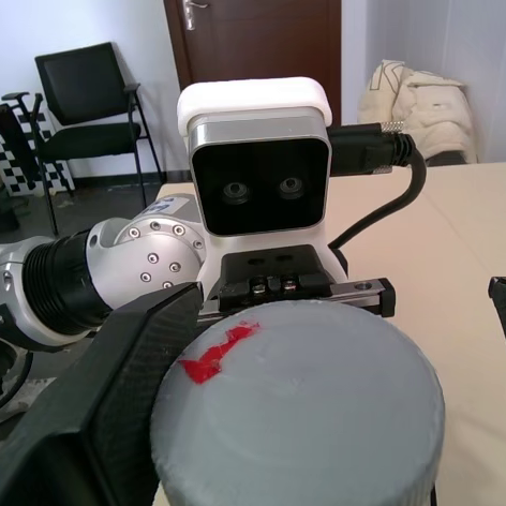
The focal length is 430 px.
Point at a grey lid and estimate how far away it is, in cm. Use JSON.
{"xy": [318, 418], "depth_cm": 6.5}
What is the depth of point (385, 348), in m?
0.075
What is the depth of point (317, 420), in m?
0.065
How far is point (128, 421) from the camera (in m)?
0.062
